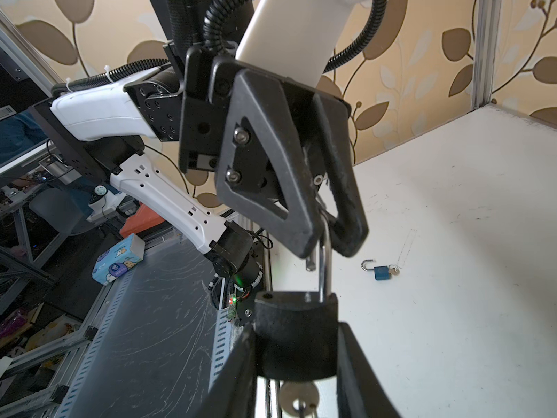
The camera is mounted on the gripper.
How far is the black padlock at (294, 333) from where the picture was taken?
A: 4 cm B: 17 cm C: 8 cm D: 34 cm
C: 8 cm
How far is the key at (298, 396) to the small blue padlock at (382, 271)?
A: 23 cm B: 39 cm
B: 39 cm
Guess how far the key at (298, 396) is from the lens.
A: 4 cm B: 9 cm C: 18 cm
B: 9 cm
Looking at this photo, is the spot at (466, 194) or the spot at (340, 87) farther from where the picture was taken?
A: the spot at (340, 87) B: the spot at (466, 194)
A: the spot at (340, 87)
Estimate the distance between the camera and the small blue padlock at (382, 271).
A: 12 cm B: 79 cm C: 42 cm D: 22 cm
C: 42 cm
